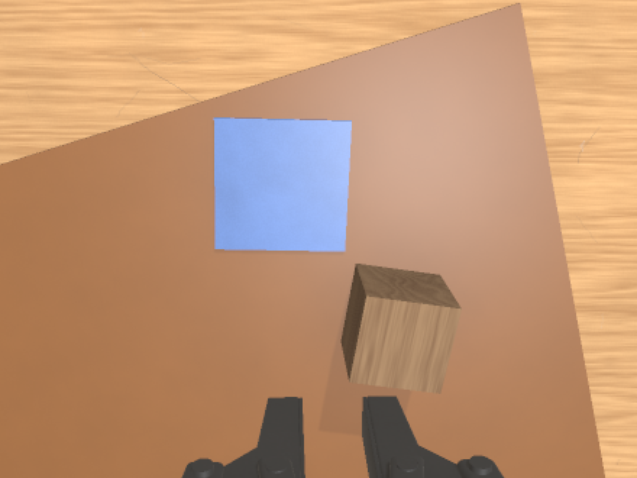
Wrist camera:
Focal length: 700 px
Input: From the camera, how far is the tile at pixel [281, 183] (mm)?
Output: Depth: 346 mm.
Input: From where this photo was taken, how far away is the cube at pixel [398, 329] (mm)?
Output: Close to 327 mm.
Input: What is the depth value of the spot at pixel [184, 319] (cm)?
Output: Close to 36.8 cm.
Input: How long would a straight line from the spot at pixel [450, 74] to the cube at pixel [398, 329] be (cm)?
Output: It comes to 12.3 cm.
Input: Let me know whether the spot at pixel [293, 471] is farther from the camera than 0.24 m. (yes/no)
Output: No.
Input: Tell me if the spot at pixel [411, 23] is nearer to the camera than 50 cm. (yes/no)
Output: Yes.
